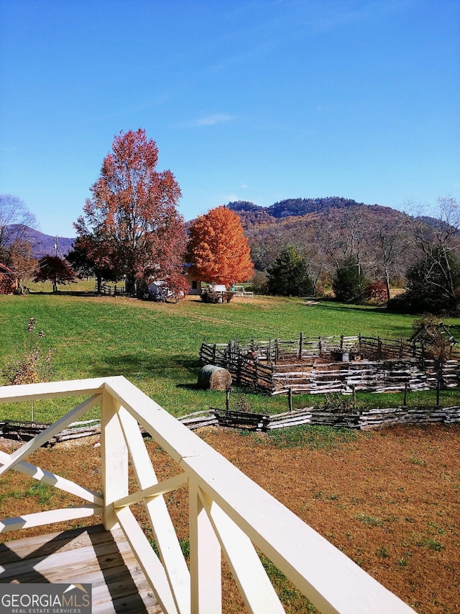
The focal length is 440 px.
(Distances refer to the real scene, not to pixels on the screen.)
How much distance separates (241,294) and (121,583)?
4030cm

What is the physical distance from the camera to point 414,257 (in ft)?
174

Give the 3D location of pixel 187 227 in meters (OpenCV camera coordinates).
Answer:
(-3.76, -6.95, 38.34)

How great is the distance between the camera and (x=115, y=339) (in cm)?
2131

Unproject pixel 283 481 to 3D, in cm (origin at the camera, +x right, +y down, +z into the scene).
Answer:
(99, 322, 804)

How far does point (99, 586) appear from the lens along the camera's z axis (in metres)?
2.55

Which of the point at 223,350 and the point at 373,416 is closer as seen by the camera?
the point at 373,416

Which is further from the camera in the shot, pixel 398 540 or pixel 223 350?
pixel 223 350

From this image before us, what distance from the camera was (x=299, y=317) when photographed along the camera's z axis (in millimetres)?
32125

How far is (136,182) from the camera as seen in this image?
3494 cm

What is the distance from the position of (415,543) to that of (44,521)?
5.44m

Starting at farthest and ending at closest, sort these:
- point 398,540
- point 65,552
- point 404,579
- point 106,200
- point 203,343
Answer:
point 106,200 → point 203,343 → point 398,540 → point 404,579 → point 65,552

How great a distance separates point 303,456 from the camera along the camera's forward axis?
9516 millimetres

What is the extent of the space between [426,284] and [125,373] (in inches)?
1147

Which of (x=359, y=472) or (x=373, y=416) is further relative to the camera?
(x=373, y=416)

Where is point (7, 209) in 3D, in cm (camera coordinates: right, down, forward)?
(-2112, -921, 4141)

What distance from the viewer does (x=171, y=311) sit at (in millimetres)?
30375

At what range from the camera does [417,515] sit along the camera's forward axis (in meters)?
7.11

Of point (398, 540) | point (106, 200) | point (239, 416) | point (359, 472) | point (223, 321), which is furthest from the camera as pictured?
point (106, 200)

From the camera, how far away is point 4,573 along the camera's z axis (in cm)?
264

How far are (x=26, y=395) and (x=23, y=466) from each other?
1.73 ft

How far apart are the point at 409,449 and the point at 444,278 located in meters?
29.6

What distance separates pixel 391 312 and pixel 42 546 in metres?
37.8
